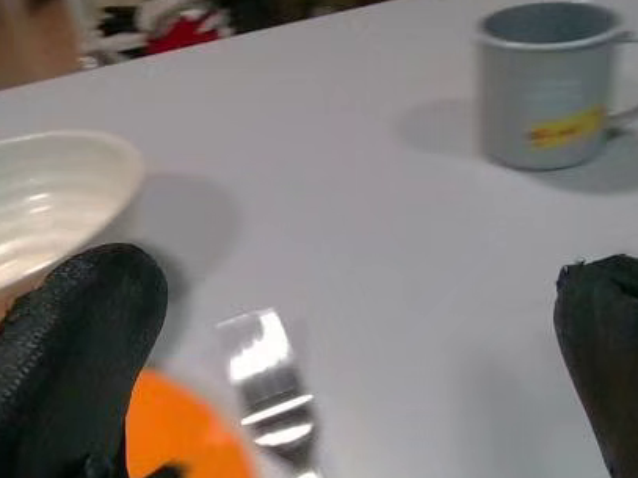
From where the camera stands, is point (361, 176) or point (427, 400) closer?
point (427, 400)

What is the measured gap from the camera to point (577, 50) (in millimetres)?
339

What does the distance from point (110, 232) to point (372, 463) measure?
0.162 m

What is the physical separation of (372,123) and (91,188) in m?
0.205

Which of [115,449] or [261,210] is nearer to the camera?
[115,449]

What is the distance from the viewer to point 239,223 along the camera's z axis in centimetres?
39.0

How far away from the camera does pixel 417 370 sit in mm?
281

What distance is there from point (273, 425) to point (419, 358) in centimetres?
7.1

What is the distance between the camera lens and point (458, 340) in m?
0.290

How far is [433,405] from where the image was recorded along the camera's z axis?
26.5 centimetres

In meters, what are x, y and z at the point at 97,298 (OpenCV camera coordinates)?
(-0.027, 0.007, 0.079)

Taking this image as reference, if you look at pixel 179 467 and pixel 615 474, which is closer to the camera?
pixel 615 474

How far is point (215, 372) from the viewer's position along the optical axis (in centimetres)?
29.3

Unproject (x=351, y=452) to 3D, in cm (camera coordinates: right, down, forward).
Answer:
(1.3, 8.4, 25.3)

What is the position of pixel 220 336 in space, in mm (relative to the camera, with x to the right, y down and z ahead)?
(-48, 47, 312)

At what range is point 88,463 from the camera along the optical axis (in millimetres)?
73

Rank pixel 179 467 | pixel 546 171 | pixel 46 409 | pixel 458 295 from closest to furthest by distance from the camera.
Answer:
pixel 46 409, pixel 179 467, pixel 458 295, pixel 546 171

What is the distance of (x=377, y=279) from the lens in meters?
0.331

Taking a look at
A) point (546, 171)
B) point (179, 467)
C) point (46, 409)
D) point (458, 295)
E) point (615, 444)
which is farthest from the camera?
point (546, 171)

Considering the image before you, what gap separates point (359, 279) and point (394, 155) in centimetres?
12.2

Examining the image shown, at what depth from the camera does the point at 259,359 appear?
29.4 cm

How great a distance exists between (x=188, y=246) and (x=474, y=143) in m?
0.197

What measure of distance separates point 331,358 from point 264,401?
38 millimetres
